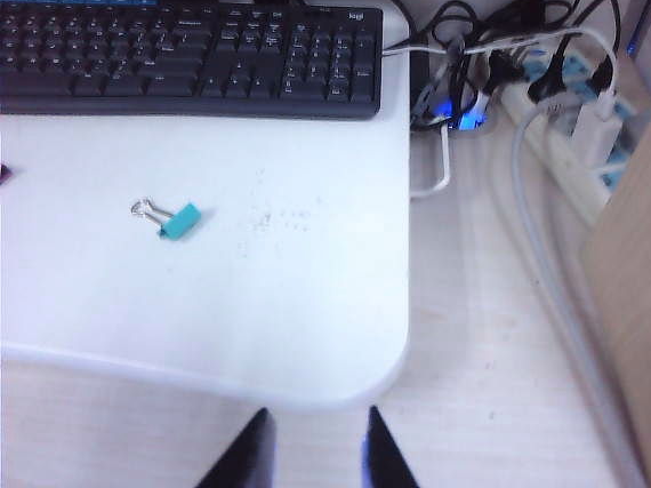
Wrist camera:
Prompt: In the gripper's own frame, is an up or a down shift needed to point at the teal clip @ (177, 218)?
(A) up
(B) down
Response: B

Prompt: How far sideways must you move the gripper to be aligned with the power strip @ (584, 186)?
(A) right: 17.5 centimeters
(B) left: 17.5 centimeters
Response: A

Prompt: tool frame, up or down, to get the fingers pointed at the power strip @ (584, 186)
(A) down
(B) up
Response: A

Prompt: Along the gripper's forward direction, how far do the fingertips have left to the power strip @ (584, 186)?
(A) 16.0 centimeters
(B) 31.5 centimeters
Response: B

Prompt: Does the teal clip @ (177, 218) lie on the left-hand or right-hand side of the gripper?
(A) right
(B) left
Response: B

